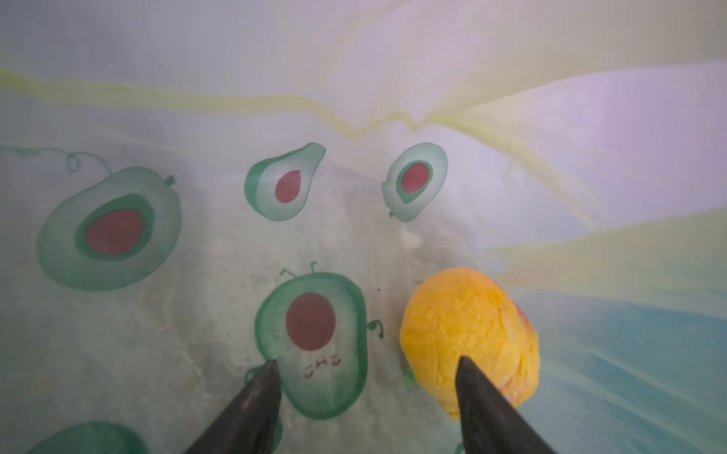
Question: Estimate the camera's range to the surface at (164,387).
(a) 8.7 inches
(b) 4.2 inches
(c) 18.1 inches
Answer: b

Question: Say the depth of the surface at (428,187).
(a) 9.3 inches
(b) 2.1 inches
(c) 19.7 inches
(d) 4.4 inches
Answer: a

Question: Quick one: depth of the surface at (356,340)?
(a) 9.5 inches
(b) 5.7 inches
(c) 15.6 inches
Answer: b

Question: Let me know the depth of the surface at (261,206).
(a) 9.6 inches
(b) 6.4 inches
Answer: b

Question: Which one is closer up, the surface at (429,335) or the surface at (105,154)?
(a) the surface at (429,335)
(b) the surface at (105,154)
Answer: a

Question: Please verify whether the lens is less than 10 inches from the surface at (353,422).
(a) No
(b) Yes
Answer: b

